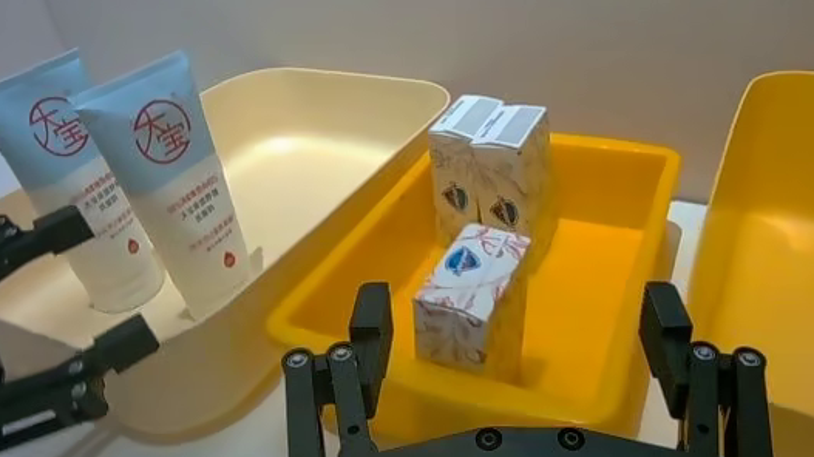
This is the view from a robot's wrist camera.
**Does the width of the red logo at (162, 127) exceed 0.6 inches? Write 1 for yes and 0 for no.**
1

**Depth reading at the red logo at (162, 127)?**
14.0 inches

